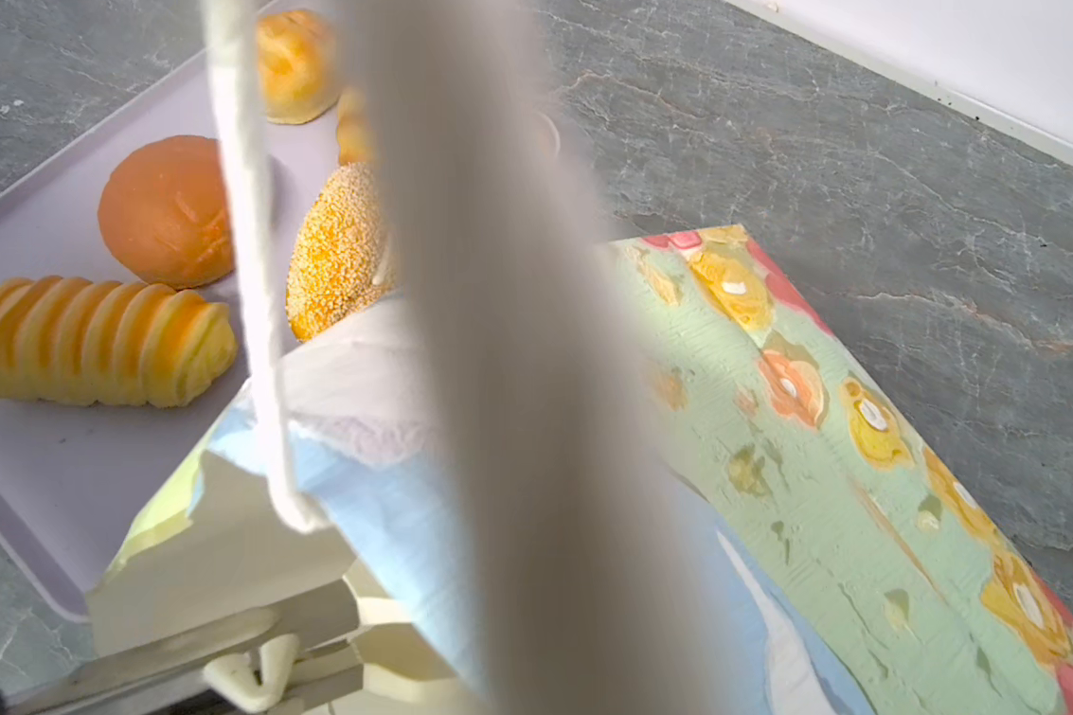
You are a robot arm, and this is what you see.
The Euclidean distance from the long ridged yellow loaf at pixel (77, 342) to the smooth golden bun at pixel (297, 54) measures 21.6 centimetres.
The smooth golden bun at pixel (297, 54) has a width of 5.0 centimetres.
Between the smooth golden bun at pixel (297, 54) and the lilac tray at pixel (58, 472), the one closer to the camera is the lilac tray.
